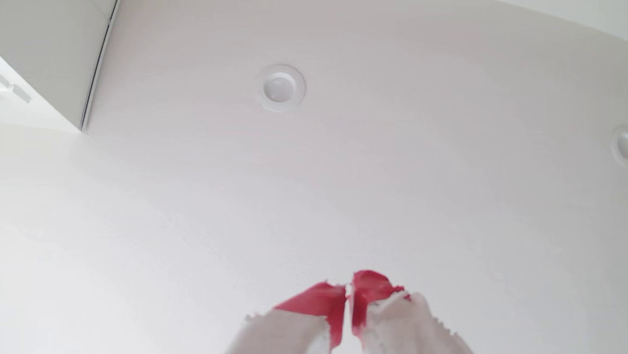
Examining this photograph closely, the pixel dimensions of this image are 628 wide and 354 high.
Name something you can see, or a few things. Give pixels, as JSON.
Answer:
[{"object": "ceiling", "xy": [363, 181]}]

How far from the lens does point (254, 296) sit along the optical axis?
844mm

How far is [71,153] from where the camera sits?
0.889m

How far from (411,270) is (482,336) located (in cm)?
16.8

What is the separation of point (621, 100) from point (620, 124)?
0.167 feet

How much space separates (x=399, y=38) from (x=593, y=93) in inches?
15.49

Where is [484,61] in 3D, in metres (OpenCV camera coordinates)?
(0.302, -0.204, 0.918)

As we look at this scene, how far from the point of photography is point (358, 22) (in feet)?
3.049

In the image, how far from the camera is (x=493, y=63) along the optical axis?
91.8 cm

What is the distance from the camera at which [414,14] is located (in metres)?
0.933

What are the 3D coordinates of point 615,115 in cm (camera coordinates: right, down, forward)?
(58.1, -11.8, 90.5)

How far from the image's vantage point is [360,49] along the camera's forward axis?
0.919 m

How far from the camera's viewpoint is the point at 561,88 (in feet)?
2.993

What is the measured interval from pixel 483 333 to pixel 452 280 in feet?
0.348

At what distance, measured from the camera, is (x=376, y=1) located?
93.8cm
